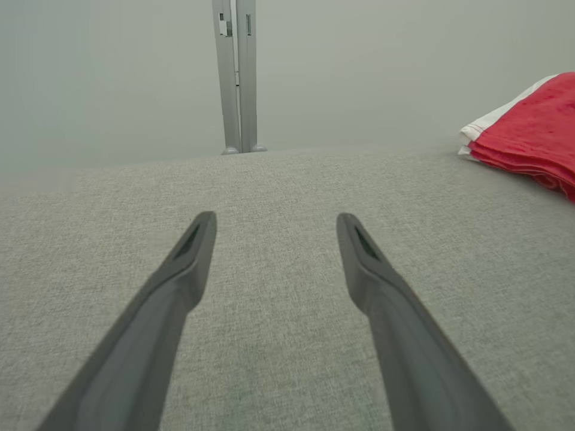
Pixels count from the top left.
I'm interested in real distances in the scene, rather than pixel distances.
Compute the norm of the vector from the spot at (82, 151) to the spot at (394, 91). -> 71.6 centimeters.
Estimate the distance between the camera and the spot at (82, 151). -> 57.5 centimeters.
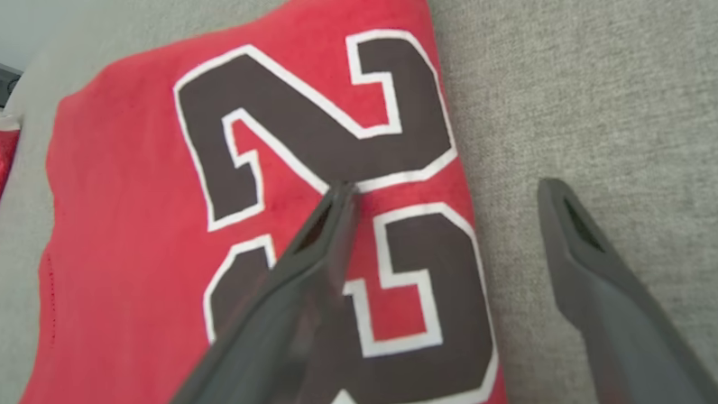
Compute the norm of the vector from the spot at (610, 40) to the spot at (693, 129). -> 3.1 centimeters.
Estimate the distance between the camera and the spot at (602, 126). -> 9.9 centimeters.
